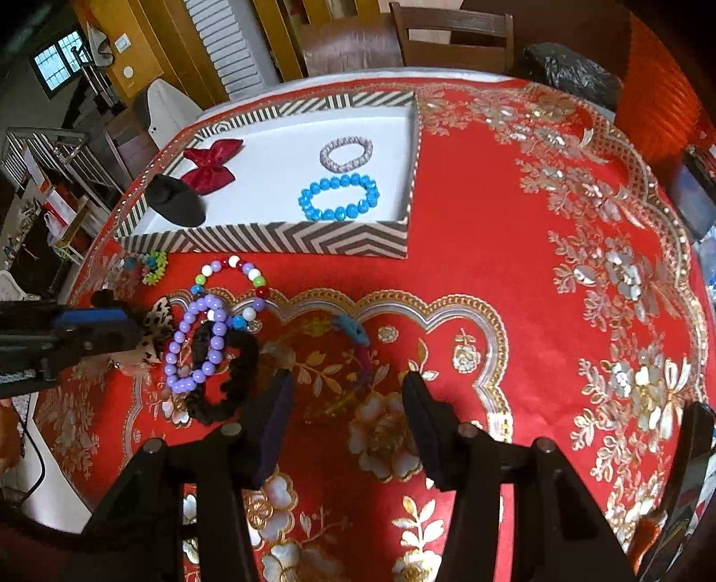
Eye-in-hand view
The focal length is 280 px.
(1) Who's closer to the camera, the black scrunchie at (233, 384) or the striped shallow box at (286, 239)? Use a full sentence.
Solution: In this photo, of the black scrunchie at (233, 384) and the striped shallow box at (286, 239), the one closer to the camera is the black scrunchie.
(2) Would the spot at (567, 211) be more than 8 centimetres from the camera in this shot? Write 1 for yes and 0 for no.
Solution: 1
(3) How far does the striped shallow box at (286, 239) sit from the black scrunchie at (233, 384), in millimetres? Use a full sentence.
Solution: A straight line from the black scrunchie at (233, 384) to the striped shallow box at (286, 239) would be 103 millimetres long.
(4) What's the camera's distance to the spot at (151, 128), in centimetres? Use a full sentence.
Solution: The camera is separated from the spot at (151, 128) by 67.9 centimetres.
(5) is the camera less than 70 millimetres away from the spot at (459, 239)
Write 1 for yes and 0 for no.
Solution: 0
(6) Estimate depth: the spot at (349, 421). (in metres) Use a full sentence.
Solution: The spot at (349, 421) lies at roughly 0.141 metres from the camera.
